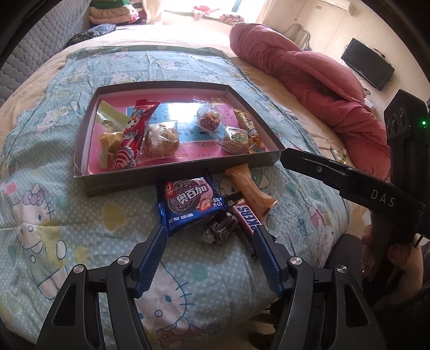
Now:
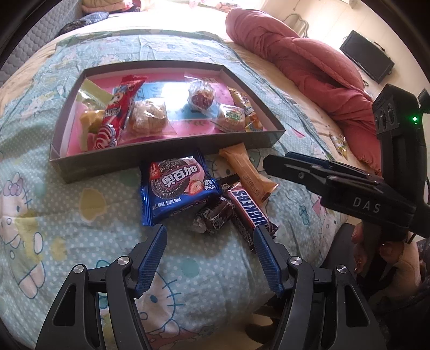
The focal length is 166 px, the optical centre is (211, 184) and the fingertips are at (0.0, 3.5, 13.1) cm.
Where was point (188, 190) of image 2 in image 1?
[199, 207]
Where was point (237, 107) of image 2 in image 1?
[242, 130]
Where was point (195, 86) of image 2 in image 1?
[203, 109]
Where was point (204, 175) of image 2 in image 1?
[213, 193]
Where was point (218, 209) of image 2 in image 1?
[224, 222]
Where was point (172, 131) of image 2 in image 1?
[183, 153]
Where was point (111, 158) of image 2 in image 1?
[130, 177]
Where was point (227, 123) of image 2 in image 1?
[233, 145]
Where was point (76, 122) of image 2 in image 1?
[96, 142]
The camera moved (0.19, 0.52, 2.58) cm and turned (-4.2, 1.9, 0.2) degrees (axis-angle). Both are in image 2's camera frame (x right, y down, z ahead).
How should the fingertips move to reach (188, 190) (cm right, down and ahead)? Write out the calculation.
Match in image 1: (199, 207)
Lens distortion: small
Corrected for the turn = (199, 207) rotated by (4.2, -1.9, -0.2) degrees = (194, 195)
Shift in x = 194 − 188 = 6 px, too small to triangulate
Estimated depth ≈ 14.1 cm
Right of the camera = (x − centre x) × depth / focal length = (188 − 211) × 14.1 / 166 = -2.0 cm
Down from the camera = (y − centre y) × depth / focal length = (190 − 184) × 14.1 / 166 = 0.5 cm
From the fingertips = (right, down, depth) − fingertips = (-2.0, 0.5, 14.1) − (0.0, 3.5, 13.1) = (-2.0, -3.0, 1.0) cm
Would the fingertips close on that exact spot? no
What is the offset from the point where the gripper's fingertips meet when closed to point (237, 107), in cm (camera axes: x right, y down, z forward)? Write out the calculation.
Match in image 1: (242, 130)
Lens distortion: small
Corrected for the turn = (242, 130) rotated by (4.2, -1.9, -0.2) degrees = (237, 116)
Shift in y = 116 − 107 = 9 px, too small to triangulate
Estimated depth ≈ 21.8 cm
Right of the camera ≈ 3.7 cm
Down from the camera ≈ -11.0 cm
From the fingertips = (right, down, depth) − fingertips = (3.7, -11.0, 21.8) − (0.0, 3.5, 13.1) = (3.7, -14.5, 8.7) cm
Would the fingertips close on that exact spot? no
